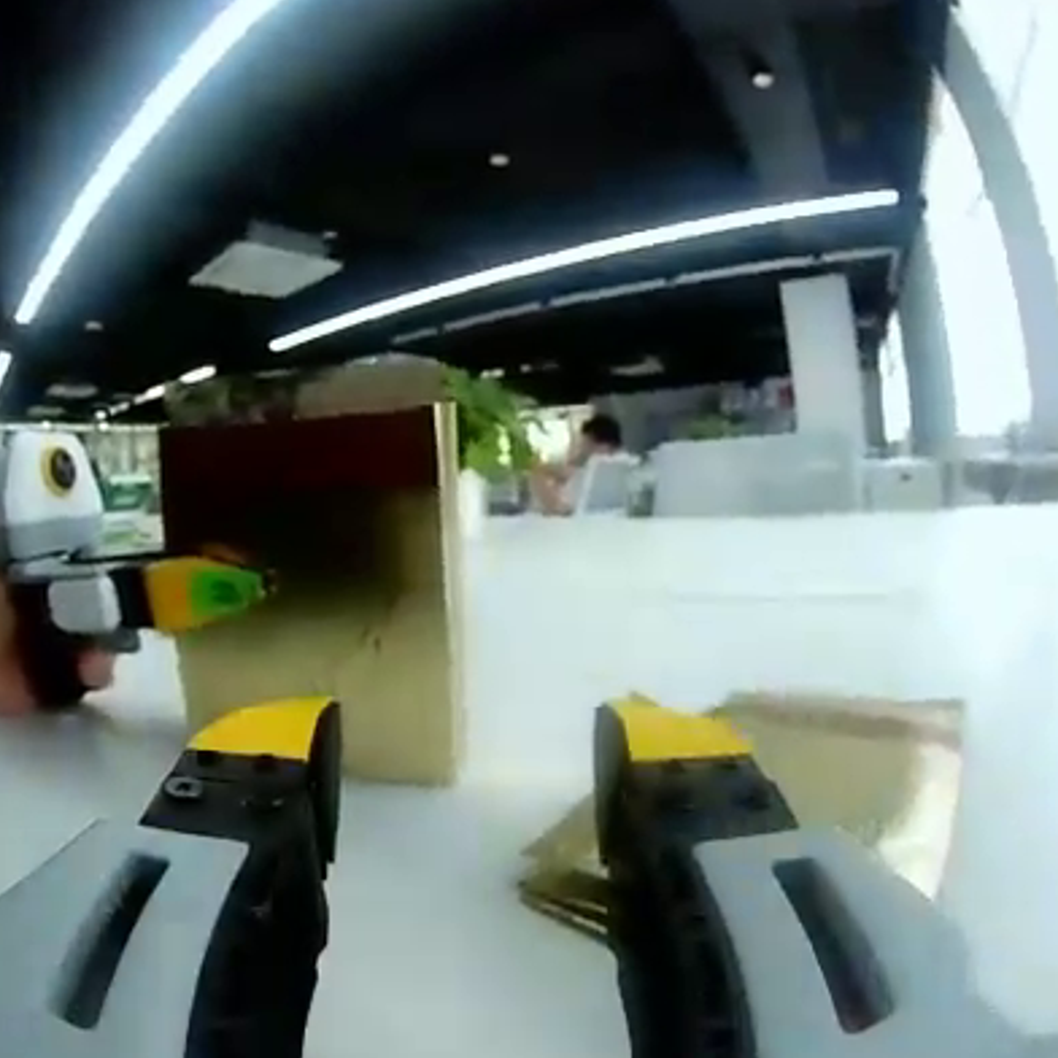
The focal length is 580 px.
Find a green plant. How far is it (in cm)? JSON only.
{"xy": [495, 414], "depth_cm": 99.3}
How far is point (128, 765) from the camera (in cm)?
19.7
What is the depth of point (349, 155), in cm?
316.0
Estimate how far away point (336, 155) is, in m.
3.136
